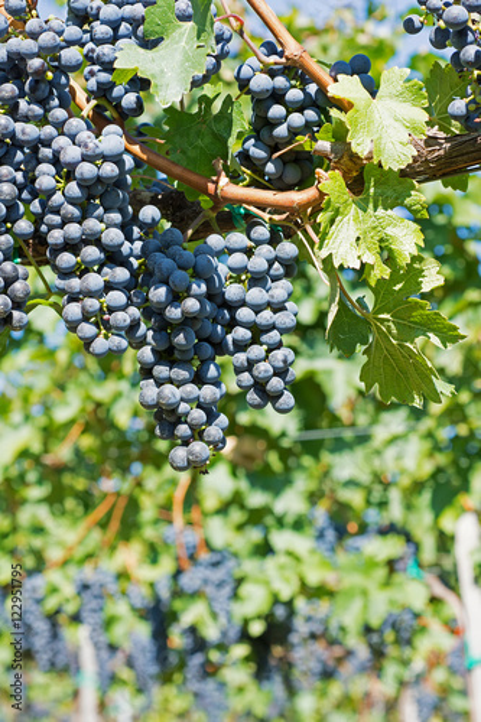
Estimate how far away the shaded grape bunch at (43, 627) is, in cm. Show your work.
Edges: (26, 577), (57, 670)
Real size ~ 29.8 cm
Size in pixels = sqrt((57 - 26)**2 + (670 - 577)**2) = 98 px
Focal length ~ 1800 px
Depth = focal length * real size / size in pixels = 1800 * 29.8 / 98 = 547.3 cm
